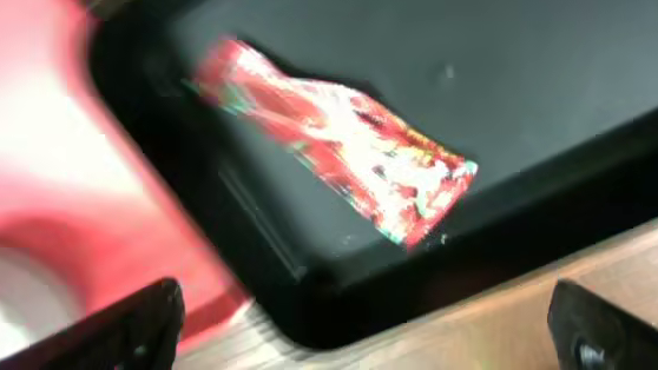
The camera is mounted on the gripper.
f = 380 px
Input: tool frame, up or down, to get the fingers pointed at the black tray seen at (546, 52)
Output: Up
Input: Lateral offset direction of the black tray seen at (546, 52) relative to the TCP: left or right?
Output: Right
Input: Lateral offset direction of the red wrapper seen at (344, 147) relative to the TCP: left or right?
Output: Left
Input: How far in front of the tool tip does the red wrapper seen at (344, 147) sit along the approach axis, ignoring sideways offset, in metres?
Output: 0.102 m
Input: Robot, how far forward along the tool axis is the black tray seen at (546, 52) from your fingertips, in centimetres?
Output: 10.6 cm
